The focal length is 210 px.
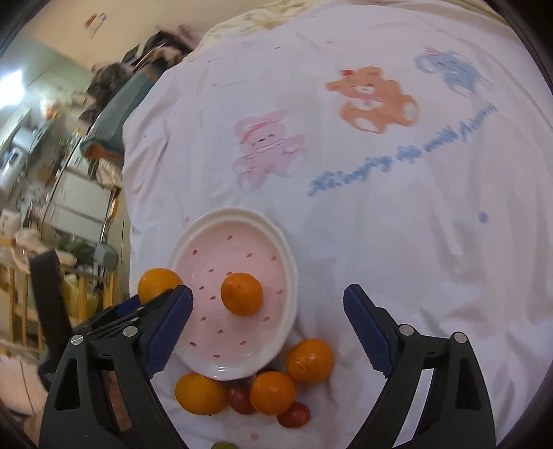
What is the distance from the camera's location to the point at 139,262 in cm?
30.5

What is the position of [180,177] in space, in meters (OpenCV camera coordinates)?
(-0.155, -0.093, 0.348)

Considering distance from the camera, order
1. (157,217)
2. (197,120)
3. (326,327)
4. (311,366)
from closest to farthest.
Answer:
1. (311,366)
2. (326,327)
3. (157,217)
4. (197,120)

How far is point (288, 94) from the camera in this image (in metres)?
0.289

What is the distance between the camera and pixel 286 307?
18.4 centimetres

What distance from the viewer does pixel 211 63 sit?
1.570ft

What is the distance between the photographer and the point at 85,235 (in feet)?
5.578

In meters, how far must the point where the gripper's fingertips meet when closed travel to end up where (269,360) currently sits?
0.084

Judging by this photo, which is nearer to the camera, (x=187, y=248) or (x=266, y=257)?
(x=266, y=257)

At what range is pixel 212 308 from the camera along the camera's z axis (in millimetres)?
246

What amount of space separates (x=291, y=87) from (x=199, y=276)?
322 millimetres

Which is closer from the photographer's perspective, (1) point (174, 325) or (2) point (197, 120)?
(1) point (174, 325)

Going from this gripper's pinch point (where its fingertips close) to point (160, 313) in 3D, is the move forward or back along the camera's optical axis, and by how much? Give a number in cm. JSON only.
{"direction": "back", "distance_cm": 4.5}

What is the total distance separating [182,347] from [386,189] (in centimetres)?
28.7

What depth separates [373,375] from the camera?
0.426 ft

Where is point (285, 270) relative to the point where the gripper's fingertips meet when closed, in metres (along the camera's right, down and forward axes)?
(0.015, 0.001, 0.068)

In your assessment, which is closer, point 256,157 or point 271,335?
point 271,335

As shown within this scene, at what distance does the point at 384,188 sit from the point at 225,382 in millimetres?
261

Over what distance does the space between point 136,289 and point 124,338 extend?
0.928 ft

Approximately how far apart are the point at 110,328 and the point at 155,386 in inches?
7.82

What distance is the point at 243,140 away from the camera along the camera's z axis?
30.8 cm

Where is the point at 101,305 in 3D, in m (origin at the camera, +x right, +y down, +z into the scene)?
(-1.449, 0.652, 1.342)

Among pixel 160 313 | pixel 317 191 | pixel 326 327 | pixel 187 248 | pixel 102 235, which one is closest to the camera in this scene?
pixel 160 313

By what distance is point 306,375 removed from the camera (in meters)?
0.144

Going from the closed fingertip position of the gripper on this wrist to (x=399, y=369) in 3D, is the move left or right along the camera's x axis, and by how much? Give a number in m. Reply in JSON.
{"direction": "right", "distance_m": 0.043}

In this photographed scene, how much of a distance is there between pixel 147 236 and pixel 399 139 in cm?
38.8

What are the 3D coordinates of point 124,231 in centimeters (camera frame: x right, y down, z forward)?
(-128.9, 1.7, 161.0)
